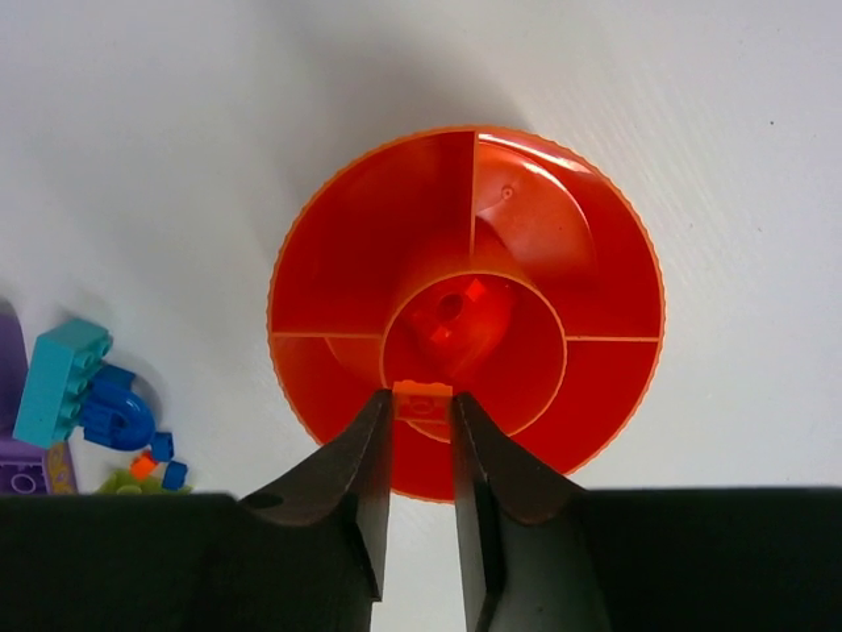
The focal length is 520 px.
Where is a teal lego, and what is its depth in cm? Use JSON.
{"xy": [69, 354], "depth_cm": 26.1}
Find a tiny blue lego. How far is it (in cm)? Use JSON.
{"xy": [176, 470], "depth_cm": 31.2}
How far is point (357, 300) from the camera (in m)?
0.22
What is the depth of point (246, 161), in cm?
26.1
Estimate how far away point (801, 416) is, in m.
0.31
